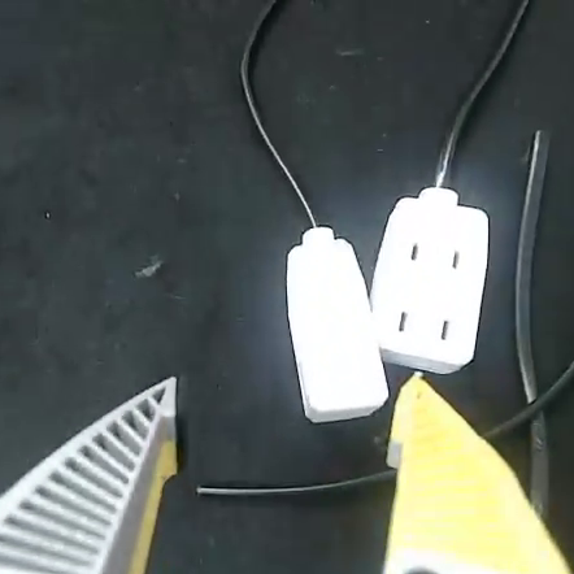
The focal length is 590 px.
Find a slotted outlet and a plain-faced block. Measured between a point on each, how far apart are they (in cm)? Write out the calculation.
Slotted outlet: pixel (433, 299), depth ≈ 16.3 cm
Plain-faced block: pixel (331, 331), depth ≈ 15.5 cm
Gap across the image ≈ 3.1 cm
Depth gap = 16.3 - 15.5 = 0.8 cm
Distance = sqrt(gap across the image^2 + depth gap^2) = sqrt(3.1^2 + 0.8^2) = 3.2 cm
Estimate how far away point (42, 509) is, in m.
0.090
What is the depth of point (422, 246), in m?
0.167
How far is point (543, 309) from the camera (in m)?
0.179
